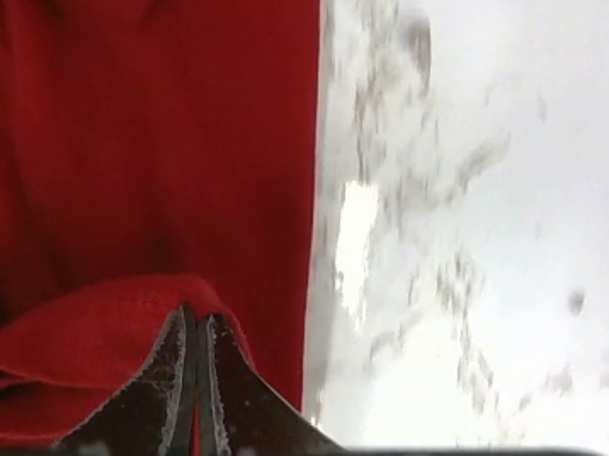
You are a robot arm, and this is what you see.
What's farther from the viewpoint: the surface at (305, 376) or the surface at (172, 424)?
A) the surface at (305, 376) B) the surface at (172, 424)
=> A)
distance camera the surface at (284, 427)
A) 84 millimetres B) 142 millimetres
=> A)
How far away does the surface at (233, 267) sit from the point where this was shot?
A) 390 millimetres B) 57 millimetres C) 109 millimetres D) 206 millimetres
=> D)
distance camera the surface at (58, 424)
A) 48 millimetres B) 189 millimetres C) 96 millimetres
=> B)
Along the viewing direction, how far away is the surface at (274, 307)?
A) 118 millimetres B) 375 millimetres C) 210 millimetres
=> C)
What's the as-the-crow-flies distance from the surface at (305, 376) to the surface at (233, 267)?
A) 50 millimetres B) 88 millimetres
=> A)
